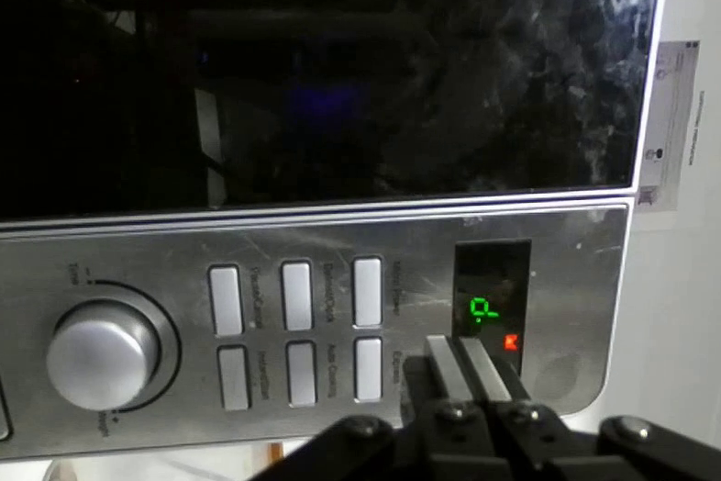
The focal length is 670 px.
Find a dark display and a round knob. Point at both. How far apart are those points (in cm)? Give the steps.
Dark display: at (490, 301), depth ≈ 21.6 cm
Round knob: at (103, 352), depth ≈ 20.0 cm
Gap across the image ≈ 11.9 cm
Depth gap = 21.6 − 20.0 = 1.6 cm
Total distance = √(gap across the image² + depth gap²) = √(11.9² + 1.6²) = 12.0 cm
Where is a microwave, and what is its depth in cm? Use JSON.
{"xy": [180, 184], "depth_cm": 19.5}
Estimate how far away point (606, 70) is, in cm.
19.2
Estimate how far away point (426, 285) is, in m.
0.212
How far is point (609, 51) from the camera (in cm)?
19.0
